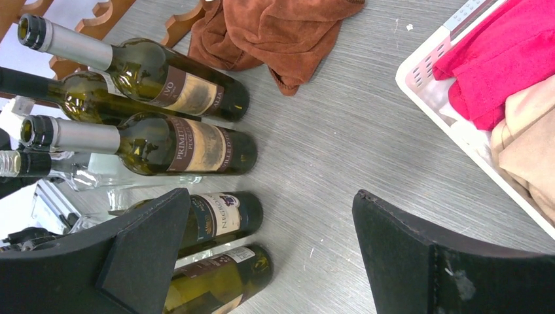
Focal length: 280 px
Quick question: does the wine bottle at pixel <164, 145> need to move left to line up with the motionless gripper? Answer: no
In the image, should the basket at pixel <423, 88> move up or down to reach the orange cloth at pixel <278, 33>? Answer: up
To be horizontally centred in the wrist-camera photo, does the basket at pixel <423, 88> need to move right or left? Answer: left
